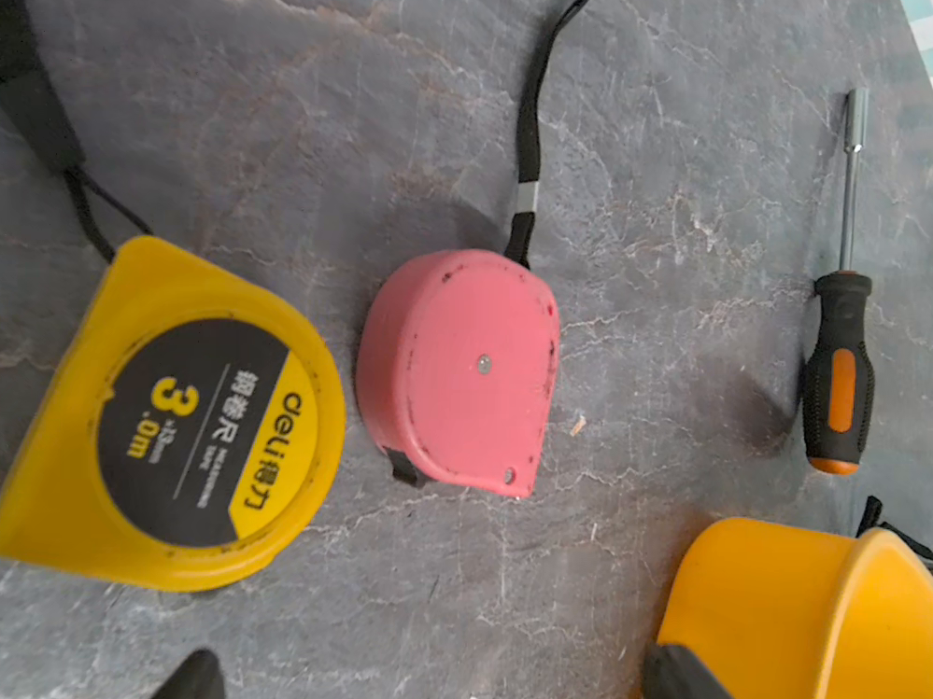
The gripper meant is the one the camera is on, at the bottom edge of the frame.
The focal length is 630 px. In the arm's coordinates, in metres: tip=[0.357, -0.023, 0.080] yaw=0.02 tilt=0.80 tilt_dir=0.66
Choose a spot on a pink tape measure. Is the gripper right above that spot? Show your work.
Pink tape measure: pixel (455, 369)
Where the gripper would land: (246, 557)
Gap right in the image ≈ 0.046 m
Gap up in the image ≈ 0.041 m
Image right, in the arm's axes = (cos(yaw), sin(yaw)) = (cos(0.02), sin(0.02)) = (1.000, 0.020)
Image up, in the arm's axes = (-sin(yaw), cos(yaw)) = (-0.020, 1.000)
Move = gap right × image right + gap up × image up = 0.046 × (1.000, 0.020) + 0.041 × (-0.020, 1.000) = (0.045, 0.042) m
New position = tip + move = (0.357, -0.023) + (0.045, 0.042) = (0.402, 0.019) m
Length of the move = √(0.045² + 0.042²) = 0.062 m
Lined up (within 0.02 m)? 0.062 ≥ 0.02, so no
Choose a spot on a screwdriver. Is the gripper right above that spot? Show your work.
Screwdriver: pixel (838, 373)
Where the gripper would land: (246, 557)
Gap right in the image ≈ 0.298 m
Gap up in the image ≈ 0.025 m
Image right, in the arm's axes = (cos(yaw), sin(yaw)) = (cos(0.02), sin(0.02)) = (1.000, 0.020)
Image up, in the arm's axes = (-sin(yaw), cos(yaw)) = (-0.020, 1.000)
Move = gap right × image right + gap up × image up = 0.298 × (1.000, 0.020) + 0.025 × (-0.020, 1.000) = (0.297, 0.031) m
New position = tip + move = (0.357, -0.023) + (0.297, 0.031) = (0.654, 0.008) m
Length of the move = √(0.297² + 0.031²) = 0.299 m
Lined up (within 0.02 m)? 0.299 ≥ 0.02, so no
